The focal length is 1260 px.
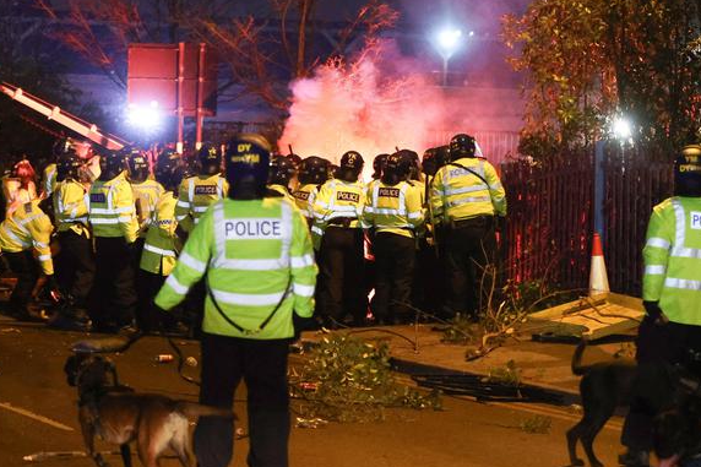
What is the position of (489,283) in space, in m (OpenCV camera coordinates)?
(1.63, 0.59, 14.90)

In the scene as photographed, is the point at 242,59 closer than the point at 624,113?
No

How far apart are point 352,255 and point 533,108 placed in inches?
228

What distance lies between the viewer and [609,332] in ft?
41.4

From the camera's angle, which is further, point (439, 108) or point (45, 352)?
point (439, 108)

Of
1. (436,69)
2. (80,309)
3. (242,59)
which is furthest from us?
(436,69)

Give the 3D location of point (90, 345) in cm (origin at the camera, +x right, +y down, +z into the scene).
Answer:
(-143, 61, 694)

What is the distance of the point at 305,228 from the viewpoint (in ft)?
22.2

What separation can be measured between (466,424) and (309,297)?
3.12 meters

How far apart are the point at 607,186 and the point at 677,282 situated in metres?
6.65

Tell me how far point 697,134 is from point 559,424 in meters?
6.98

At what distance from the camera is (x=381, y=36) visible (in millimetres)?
34146

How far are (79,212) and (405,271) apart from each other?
13.1ft

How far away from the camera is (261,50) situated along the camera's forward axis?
106ft

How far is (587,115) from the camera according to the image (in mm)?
17447

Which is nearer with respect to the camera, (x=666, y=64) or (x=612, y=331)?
(x=612, y=331)

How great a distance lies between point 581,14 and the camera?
653 inches

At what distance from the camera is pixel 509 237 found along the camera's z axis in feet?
53.4

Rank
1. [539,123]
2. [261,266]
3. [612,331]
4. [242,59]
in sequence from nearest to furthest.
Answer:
[261,266], [612,331], [539,123], [242,59]

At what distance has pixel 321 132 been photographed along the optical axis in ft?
85.2

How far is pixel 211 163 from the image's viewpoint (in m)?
13.2

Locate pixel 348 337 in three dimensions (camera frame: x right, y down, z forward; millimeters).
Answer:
(-16, 888, 10789)

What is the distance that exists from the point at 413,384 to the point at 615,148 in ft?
14.4
